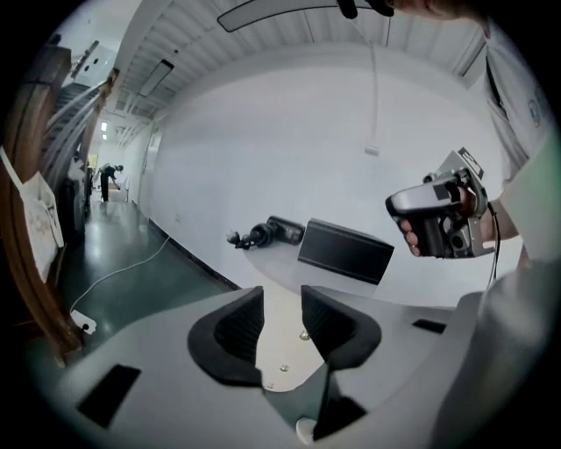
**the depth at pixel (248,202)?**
97.3 cm.

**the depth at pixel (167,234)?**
149.4 cm.

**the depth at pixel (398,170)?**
59.9 cm.

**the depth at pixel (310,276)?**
24.6 cm.

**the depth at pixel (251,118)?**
92.2 cm.

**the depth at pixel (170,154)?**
143.2 cm.

